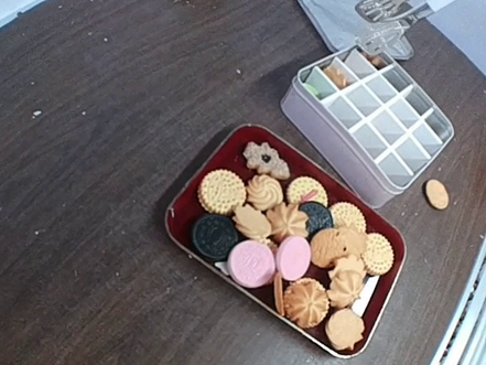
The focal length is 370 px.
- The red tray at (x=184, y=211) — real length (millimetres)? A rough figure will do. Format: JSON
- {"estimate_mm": 241}
